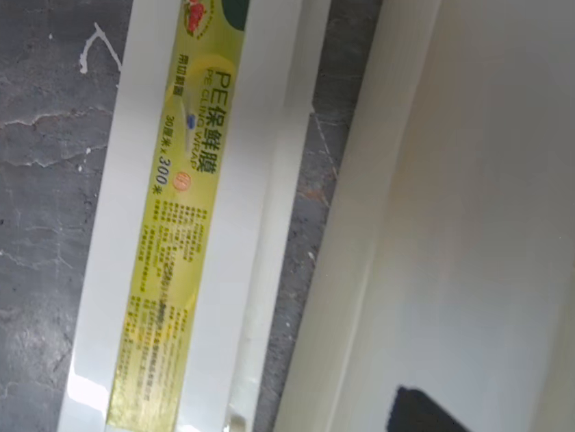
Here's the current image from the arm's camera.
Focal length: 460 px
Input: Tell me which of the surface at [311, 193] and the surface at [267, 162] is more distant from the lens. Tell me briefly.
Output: That would be the surface at [311, 193].
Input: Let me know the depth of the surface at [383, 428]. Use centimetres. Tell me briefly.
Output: Estimated at 22.2 cm.
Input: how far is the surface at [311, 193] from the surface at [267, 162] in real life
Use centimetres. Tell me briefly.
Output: Best guess: 4.3 cm.
